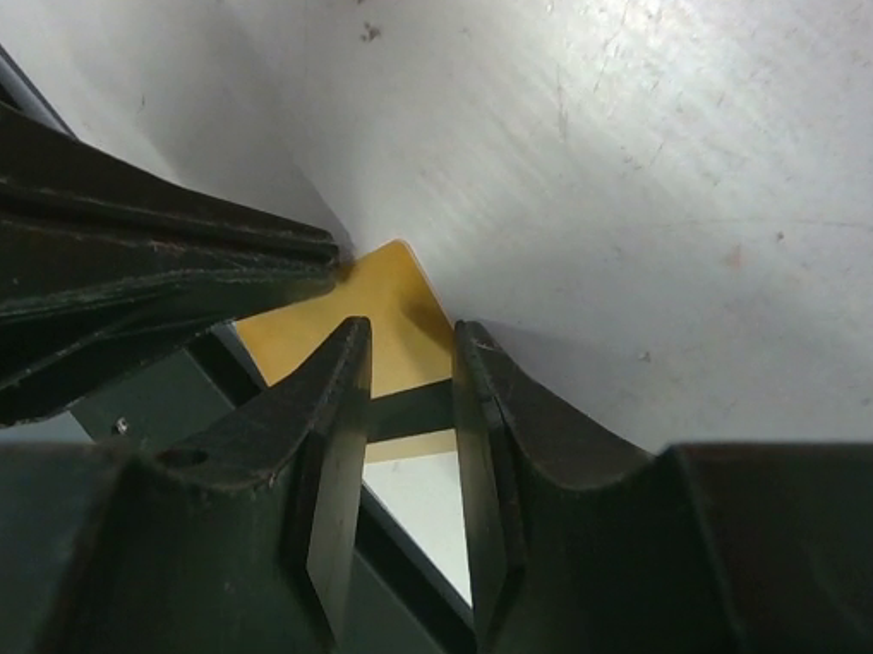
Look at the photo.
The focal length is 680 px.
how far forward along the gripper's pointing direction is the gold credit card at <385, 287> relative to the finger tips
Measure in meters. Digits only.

0.016

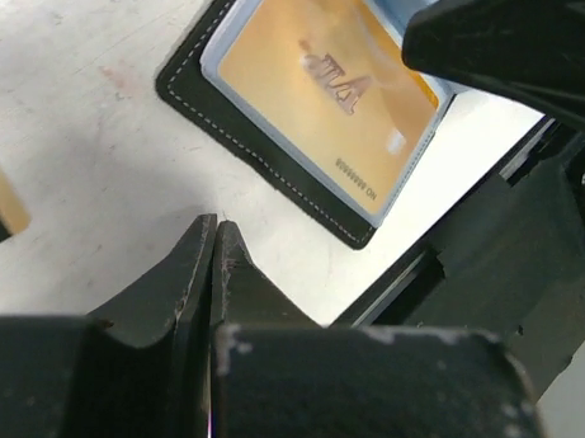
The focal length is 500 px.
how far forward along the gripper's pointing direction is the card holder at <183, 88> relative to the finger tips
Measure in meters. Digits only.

0.030

